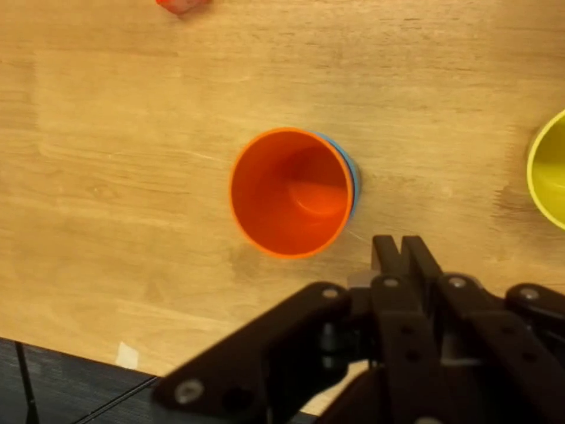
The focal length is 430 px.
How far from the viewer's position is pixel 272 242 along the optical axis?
274 mm

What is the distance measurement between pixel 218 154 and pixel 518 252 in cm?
25.6

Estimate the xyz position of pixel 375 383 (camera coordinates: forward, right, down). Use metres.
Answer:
(0.087, 0.019, 0.035)

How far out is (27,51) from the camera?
1.405ft

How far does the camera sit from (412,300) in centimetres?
11.4

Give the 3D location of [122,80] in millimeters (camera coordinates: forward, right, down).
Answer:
(400, -143, -117)

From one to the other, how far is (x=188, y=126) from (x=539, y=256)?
0.998 ft

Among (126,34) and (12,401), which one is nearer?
(126,34)

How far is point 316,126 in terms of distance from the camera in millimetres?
349

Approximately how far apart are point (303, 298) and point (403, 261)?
0.059 m

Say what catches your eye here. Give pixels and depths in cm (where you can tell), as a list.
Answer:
- orange cup (286, 194): 33.8 cm
- blue cup (355, 177)

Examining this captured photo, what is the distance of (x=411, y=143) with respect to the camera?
0.327 metres

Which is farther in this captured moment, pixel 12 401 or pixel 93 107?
pixel 12 401

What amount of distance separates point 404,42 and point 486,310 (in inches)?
10.46

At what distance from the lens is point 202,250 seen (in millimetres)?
398

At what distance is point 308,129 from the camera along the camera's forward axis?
0.351 m

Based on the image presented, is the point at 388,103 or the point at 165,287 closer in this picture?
the point at 388,103

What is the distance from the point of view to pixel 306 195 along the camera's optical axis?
342 mm
